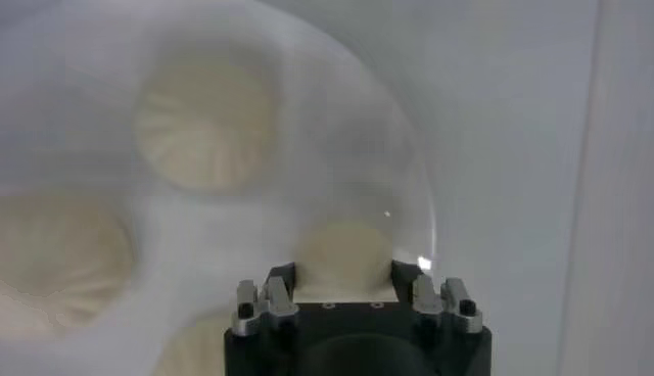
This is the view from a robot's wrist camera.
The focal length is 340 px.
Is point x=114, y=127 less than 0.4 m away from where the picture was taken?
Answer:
yes
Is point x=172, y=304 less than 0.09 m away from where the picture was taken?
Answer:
no
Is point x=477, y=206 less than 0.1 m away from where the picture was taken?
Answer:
no
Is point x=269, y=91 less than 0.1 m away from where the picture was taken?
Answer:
no
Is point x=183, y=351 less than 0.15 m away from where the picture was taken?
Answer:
no
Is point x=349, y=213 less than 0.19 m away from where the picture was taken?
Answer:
no
